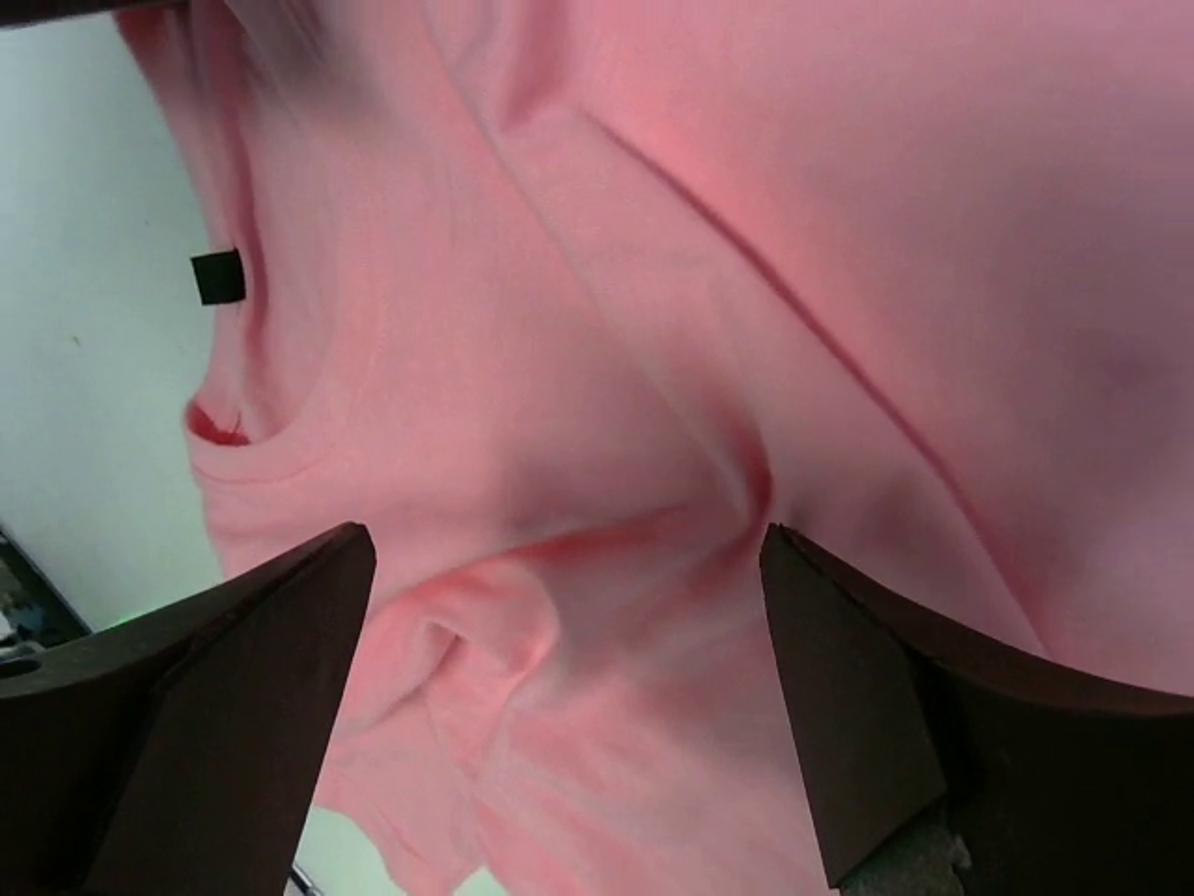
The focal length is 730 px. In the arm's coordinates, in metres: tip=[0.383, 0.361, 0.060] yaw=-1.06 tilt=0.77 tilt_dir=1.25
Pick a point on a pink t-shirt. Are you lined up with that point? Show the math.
Pink t-shirt: at (627, 280)
Going straight down, the gripper lands at: (656, 484)
Offset right in the picture ≈ -0.008 m
Offset up in the picture ≈ 0.048 m
Picture right, in the arm's axes = (cos(yaw), sin(yaw)) = (cos(-1.06), sin(-1.06)) = (0.489, -0.872)
Picture up, in the arm's axes = (-sin(yaw), cos(yaw)) = (0.872, 0.489)
Move = offset right × picture right + offset up × picture up = -0.008 × (0.489, -0.872) + 0.048 × (0.872, 0.489) = (0.038, 0.030) m
Goal = tip + move = (0.383, 0.361) + (0.038, 0.030) = (0.421, 0.391) m
Distance to move = √(0.038² + 0.030²) = 0.048 m
Lined up (within 0.02 m)? 0.048 ≥ 0.02, so no
